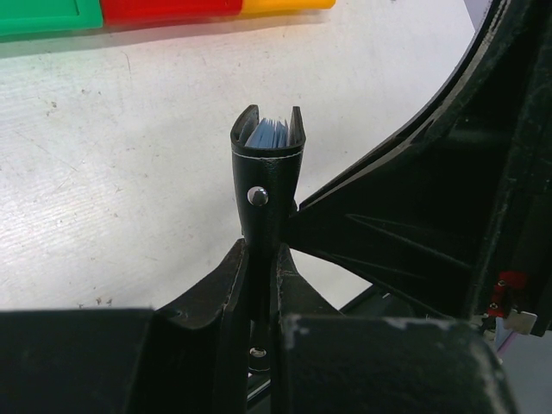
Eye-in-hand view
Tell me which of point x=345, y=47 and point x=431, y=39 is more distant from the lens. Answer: I think point x=431, y=39.
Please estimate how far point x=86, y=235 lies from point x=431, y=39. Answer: I'd say 52.0 cm.
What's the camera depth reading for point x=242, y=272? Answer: Point x=242, y=272 sits about 10.5 cm away.
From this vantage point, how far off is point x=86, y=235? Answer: That's 25.1 cm.
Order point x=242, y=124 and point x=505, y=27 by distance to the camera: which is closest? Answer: Point x=505, y=27, it seems.
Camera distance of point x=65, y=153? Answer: Around 25.1 cm.
